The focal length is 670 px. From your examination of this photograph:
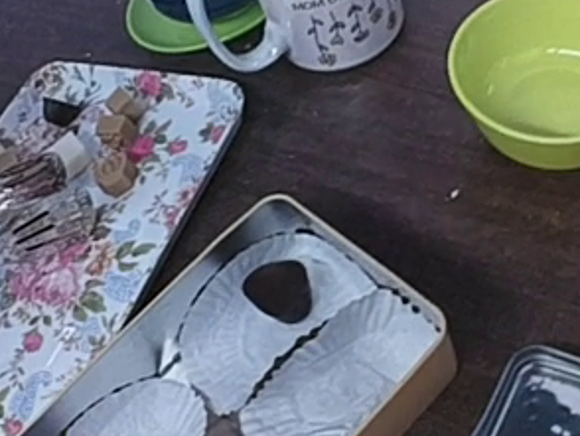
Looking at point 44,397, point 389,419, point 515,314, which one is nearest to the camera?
point 389,419

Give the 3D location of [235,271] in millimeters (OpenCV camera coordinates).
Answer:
(-27, 27, 334)

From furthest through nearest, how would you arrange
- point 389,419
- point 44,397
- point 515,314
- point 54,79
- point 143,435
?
point 54,79 → point 44,397 → point 143,435 → point 515,314 → point 389,419

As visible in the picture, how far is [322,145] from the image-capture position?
0.40 metres

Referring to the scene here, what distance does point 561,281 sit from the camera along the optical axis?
302 mm

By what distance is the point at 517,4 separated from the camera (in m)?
0.34

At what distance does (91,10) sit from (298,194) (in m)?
0.32

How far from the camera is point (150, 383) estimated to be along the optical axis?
1.089ft

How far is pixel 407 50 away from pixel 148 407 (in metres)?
0.27

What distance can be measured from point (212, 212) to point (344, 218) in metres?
0.08

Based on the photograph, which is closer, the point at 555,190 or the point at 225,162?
the point at 555,190

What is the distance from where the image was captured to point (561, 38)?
0.35 m

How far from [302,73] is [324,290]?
17.5cm

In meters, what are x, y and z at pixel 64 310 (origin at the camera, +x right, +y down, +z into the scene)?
(-0.135, 0.057, 0.384)

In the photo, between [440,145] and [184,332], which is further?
[440,145]

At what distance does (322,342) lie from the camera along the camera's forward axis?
1.001 ft

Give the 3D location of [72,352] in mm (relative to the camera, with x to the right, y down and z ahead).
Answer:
(-124, 78, 365)

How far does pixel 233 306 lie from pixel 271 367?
38 mm

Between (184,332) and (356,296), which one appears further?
(184,332)

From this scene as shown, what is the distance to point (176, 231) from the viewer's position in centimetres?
38.2

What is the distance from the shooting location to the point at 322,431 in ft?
0.94

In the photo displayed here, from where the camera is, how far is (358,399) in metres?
0.29

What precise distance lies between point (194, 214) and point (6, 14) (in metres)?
0.39
